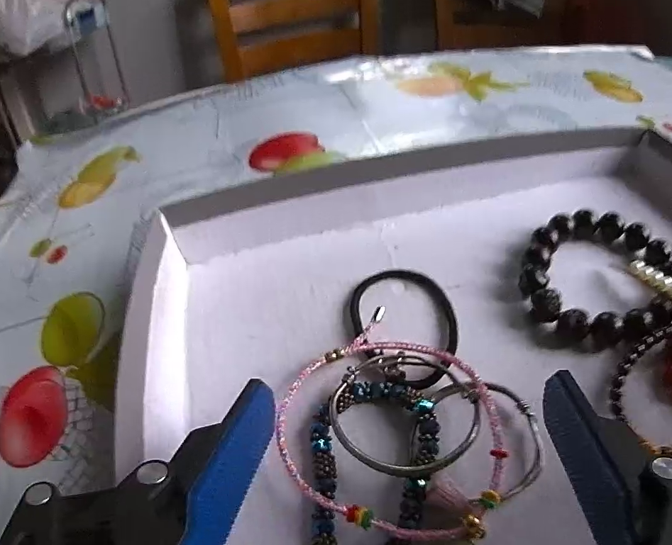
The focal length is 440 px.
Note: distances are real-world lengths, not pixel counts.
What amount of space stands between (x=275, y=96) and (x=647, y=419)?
14.50 inches

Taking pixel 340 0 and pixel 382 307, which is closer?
pixel 382 307

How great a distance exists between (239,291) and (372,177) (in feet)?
0.272

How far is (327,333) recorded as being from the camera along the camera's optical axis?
17.6cm

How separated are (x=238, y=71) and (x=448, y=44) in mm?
511

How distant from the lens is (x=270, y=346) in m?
0.175

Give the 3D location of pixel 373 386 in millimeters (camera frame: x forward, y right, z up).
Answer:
(151, 13, -41)

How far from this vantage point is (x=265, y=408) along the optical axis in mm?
107

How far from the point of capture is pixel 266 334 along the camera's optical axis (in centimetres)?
18.0

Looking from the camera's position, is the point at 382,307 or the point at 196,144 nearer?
the point at 382,307

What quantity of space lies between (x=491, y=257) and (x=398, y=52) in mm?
1057

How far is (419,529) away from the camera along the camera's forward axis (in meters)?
0.113

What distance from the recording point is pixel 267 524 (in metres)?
0.123

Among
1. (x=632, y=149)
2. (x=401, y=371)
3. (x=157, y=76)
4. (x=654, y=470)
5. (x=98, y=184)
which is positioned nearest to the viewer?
(x=654, y=470)

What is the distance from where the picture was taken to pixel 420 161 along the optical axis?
0.678 feet

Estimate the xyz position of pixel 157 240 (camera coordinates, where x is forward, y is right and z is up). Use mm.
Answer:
(186, -81, 14)

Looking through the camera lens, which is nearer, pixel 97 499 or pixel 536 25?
pixel 97 499

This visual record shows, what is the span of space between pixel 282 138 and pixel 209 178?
6.3 centimetres

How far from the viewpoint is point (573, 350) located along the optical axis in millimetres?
153

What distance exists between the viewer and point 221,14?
0.859 m

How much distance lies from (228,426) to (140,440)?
0.161ft

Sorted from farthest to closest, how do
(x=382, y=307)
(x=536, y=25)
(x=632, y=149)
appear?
(x=536, y=25)
(x=632, y=149)
(x=382, y=307)

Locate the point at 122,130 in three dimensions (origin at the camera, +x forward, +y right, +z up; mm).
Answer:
(373, -212, 134)
